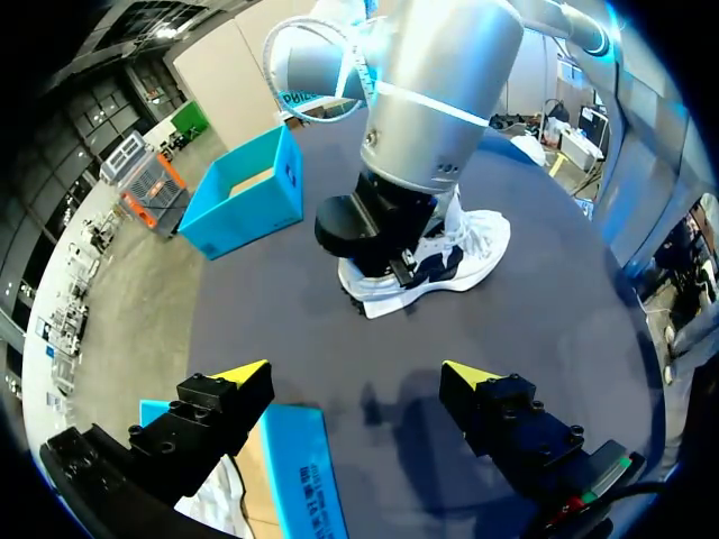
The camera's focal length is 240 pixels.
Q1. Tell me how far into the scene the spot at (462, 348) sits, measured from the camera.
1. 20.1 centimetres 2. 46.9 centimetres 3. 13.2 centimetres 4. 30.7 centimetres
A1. 4

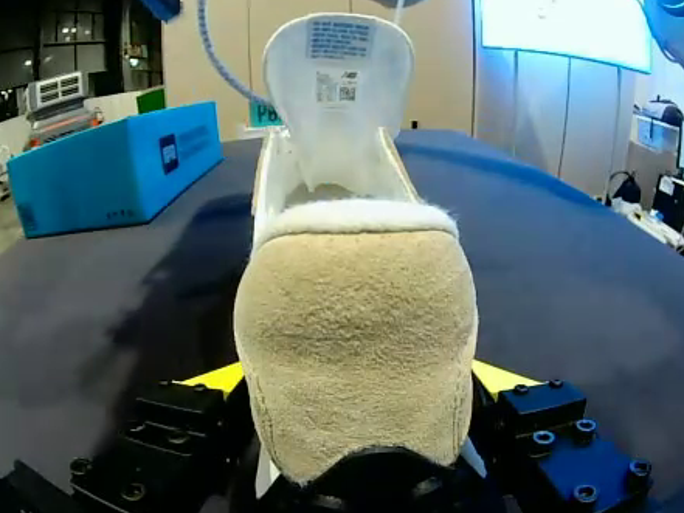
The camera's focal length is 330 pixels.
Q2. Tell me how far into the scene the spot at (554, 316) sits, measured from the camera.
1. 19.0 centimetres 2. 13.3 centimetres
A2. 1

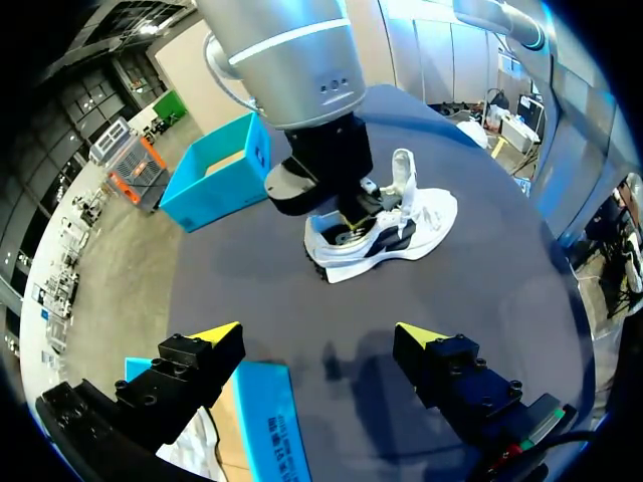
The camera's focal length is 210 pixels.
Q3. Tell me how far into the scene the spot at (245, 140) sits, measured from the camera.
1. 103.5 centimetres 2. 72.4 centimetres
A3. 2

